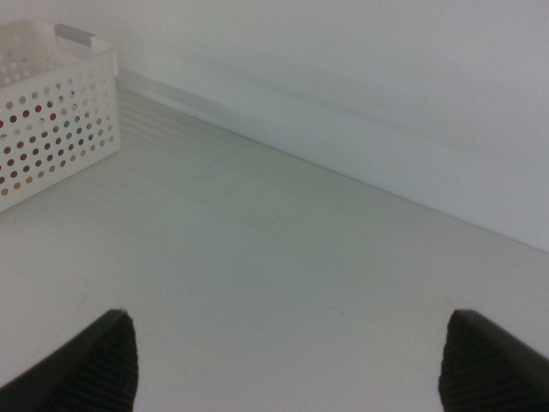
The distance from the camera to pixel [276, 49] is 65.4 cm.
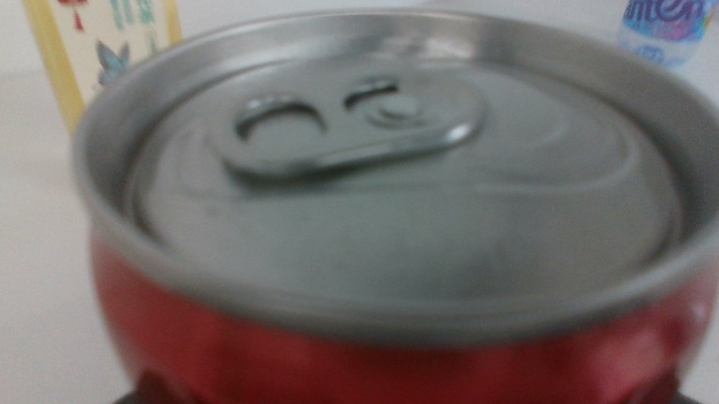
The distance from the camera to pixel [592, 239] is 26.7 cm.
